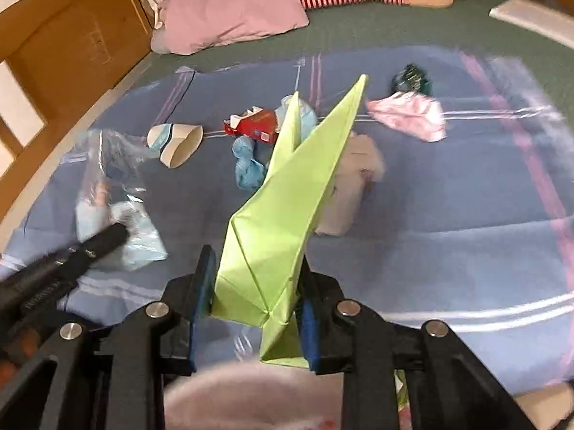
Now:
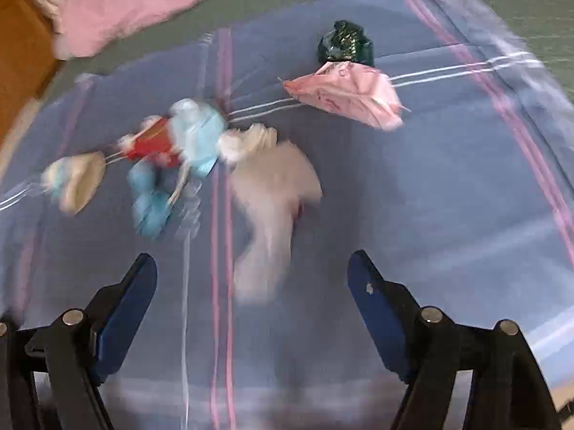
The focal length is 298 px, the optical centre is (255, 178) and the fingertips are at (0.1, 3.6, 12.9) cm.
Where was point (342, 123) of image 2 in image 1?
[402, 136]
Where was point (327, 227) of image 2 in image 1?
[385, 198]
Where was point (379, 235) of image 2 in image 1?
[421, 209]
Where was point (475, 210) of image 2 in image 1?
[491, 206]
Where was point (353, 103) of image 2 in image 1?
[412, 122]
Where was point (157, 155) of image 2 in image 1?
[258, 134]
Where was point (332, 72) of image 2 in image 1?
[400, 98]
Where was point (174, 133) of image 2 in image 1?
[277, 119]
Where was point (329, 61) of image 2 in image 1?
[399, 92]
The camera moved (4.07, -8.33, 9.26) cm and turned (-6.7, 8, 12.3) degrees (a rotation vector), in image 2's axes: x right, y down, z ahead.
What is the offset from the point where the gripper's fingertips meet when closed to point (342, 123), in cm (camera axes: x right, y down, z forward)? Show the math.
Match in image 1: (402, 136)
Lens distortion: too large to triangulate
Depth by eye ~ 30.3 cm
Right of the camera ~ 9.3 cm
Down from the camera ~ -5.9 cm
Offset = (right, down, depth) - fingertips = (9.3, -5.9, 30.3) - (0.1, 3.6, 12.9) = (9.2, -9.5, 17.4) cm
Would closing now pinch that exact spot? no
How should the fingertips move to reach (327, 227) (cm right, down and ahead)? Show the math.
Match in image 1: (385, 198)
Lens distortion: small
Without the rotation = (385, 198) rotated by (6.7, -8, -12.3) degrees = (336, 141)
Disparity in y = 141 - 227 = -86 px
Pixels from centre = 141 - 178 = -37 px
Depth = (focal length * move down - pixels from centre * move ahead) / disparity = (298 * (-8.33) - (-37) * 9.26) / (-86) = (-2482.34 - (-342.62)) / (-86) = -2139.72 / (-86) = 24.9 cm
Right of the camera ~ 6.2 cm
Down from the camera ~ 4.2 cm
Offset = (right, down, depth) - fingertips = (6.2, 4.2, 24.9) - (0.1, 3.6, 12.9) = (6.1, 0.6, 12.0) cm
Would closing now pinch that exact spot? no
